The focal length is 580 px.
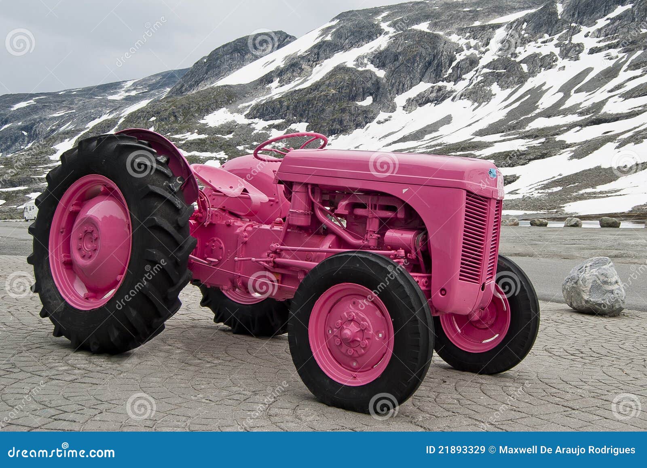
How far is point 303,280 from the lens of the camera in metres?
3.69

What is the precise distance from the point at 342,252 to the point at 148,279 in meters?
1.46

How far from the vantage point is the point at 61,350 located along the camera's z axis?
15.2ft

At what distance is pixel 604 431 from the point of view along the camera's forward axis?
3.23m

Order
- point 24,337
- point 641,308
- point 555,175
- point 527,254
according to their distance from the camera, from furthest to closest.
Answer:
point 555,175 → point 527,254 → point 641,308 → point 24,337

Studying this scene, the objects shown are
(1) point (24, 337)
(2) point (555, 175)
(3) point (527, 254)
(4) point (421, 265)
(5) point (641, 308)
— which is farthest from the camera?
(2) point (555, 175)

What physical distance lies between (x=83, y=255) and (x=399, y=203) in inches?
103

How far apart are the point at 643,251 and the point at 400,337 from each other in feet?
51.5

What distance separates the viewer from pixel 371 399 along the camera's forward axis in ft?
11.0

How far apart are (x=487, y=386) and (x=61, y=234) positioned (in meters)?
3.67

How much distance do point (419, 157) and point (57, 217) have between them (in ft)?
10.2

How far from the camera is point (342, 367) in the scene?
3646 mm

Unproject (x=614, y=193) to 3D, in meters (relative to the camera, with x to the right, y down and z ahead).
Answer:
(21.36, -2.99, 42.66)

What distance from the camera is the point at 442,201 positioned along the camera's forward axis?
12.2 feet

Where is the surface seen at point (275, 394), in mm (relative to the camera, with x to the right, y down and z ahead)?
(-303, 1024, 3713)

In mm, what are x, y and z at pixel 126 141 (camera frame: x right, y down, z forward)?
(-1553, -731, 4594)

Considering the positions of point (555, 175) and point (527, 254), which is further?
point (555, 175)

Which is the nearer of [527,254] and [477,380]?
[477,380]

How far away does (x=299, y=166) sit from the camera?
4270mm

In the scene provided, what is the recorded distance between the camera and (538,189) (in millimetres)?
50281

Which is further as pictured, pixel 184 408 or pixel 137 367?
pixel 137 367

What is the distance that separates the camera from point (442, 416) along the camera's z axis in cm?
346

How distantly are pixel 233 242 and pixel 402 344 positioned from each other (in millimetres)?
2132
